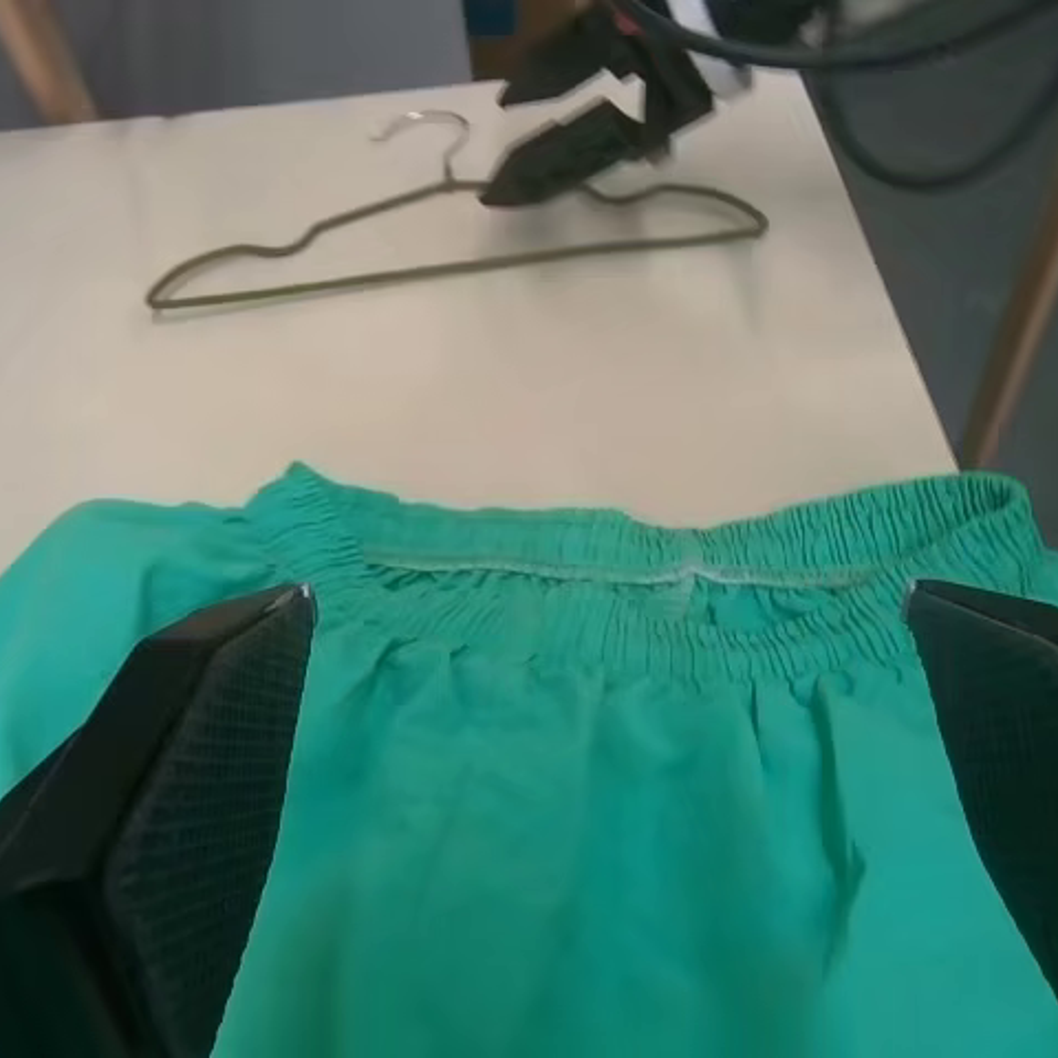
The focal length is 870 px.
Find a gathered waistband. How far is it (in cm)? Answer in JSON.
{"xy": [964, 527], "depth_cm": 21.7}
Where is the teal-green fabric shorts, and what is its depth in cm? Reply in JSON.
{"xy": [620, 803], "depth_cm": 19.8}
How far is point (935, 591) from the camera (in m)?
0.099
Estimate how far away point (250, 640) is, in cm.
8.4
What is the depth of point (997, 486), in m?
0.220
